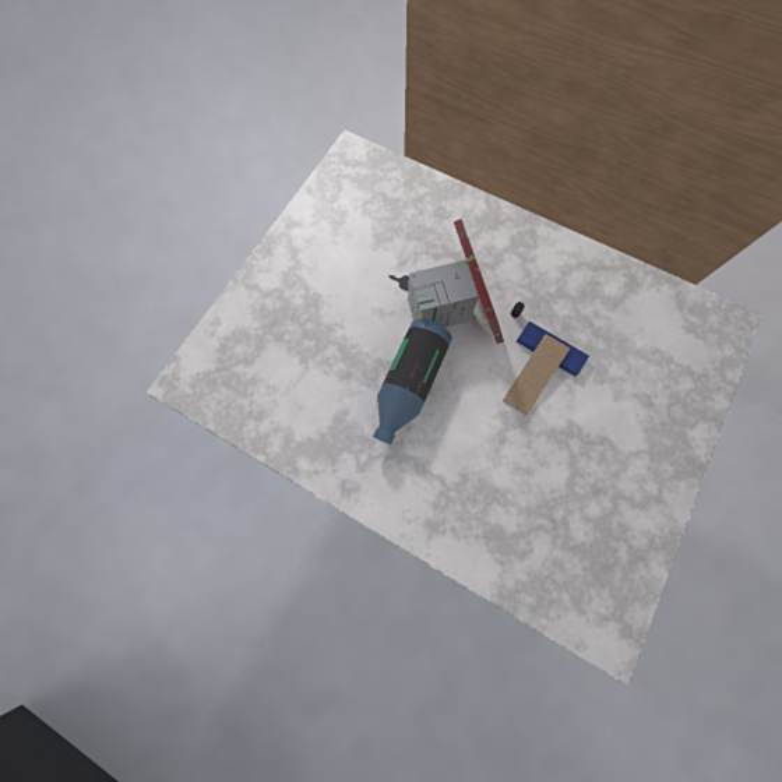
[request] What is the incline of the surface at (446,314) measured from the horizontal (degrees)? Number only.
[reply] 90
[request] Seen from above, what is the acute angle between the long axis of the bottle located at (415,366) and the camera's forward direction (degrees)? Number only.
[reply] 28
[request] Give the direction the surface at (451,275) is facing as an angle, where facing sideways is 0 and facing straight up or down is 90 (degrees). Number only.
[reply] 90
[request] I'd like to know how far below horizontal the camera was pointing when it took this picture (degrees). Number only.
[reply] 74
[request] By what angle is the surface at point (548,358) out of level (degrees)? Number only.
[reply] 9
